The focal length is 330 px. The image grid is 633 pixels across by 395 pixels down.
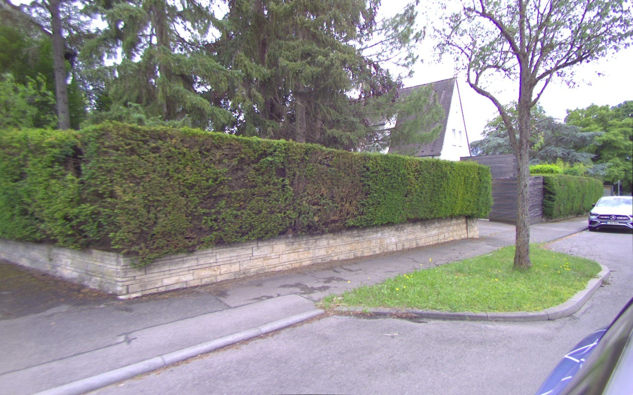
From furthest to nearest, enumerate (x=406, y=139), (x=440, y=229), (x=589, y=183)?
(x=589, y=183), (x=406, y=139), (x=440, y=229)

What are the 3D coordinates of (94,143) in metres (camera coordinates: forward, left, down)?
(4.17, 2.77, -0.62)

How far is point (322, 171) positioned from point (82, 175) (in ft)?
12.5

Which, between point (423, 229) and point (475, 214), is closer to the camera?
point (423, 229)

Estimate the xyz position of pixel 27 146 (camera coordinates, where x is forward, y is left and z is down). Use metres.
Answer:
(4.68, 4.08, -0.65)

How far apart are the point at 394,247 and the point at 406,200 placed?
1223 mm

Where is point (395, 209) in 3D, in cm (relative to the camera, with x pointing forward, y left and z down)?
(788, -200, 37)

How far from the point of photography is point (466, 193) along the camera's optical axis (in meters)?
10.3

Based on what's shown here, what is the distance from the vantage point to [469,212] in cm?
1084

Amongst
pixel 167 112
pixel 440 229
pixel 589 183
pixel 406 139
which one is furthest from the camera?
pixel 589 183

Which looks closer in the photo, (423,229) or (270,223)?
(270,223)

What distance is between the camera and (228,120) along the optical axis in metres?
7.03

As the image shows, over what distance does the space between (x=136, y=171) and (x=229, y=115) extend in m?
2.96

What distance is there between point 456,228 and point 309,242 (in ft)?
21.1

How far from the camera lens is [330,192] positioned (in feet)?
22.3

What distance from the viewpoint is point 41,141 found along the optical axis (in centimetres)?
445

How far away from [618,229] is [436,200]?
11805 millimetres

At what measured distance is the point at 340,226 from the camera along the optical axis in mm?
6949

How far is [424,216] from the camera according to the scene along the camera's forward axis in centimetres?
893

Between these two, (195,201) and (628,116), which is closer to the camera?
(195,201)

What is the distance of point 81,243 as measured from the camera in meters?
4.66

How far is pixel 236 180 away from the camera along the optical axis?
527cm

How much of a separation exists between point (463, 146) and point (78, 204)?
97.6 feet
